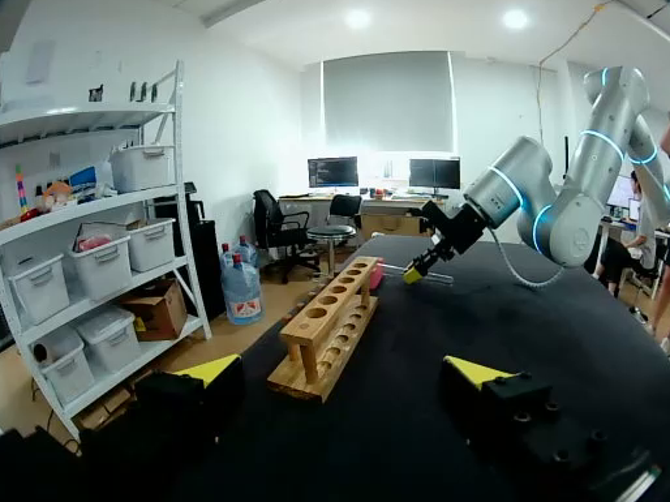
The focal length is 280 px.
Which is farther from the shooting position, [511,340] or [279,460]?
[511,340]

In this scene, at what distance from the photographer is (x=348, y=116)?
2.821 meters

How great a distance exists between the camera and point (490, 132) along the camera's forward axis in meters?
2.191

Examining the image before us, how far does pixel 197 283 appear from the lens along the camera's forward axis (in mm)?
1540

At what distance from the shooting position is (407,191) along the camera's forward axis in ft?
9.062

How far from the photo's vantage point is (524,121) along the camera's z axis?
1981mm

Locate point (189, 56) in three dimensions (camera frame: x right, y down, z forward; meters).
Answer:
(-1.187, -1.588, 1.584)

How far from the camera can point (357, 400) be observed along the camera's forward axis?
0.254m

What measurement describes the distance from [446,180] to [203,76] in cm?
244.5

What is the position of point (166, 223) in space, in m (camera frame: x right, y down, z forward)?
(-0.896, -0.151, 1.258)

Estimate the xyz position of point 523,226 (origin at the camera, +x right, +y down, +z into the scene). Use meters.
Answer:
(0.374, -0.053, 0.453)

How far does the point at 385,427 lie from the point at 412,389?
0.204 ft

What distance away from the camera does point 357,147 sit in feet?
9.472

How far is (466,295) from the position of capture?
0.486 metres

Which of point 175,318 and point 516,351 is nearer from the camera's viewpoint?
point 516,351

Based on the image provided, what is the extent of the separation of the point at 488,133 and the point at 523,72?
2.732ft

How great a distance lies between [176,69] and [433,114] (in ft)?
7.571

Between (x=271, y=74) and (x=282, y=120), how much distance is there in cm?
55.5

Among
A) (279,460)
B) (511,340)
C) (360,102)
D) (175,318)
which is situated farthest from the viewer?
(360,102)

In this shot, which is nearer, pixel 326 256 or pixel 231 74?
pixel 231 74

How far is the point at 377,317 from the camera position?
0.426 m

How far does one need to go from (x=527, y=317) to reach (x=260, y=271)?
2692 millimetres

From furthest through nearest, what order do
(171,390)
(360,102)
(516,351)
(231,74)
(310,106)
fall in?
1. (310,106)
2. (360,102)
3. (231,74)
4. (516,351)
5. (171,390)
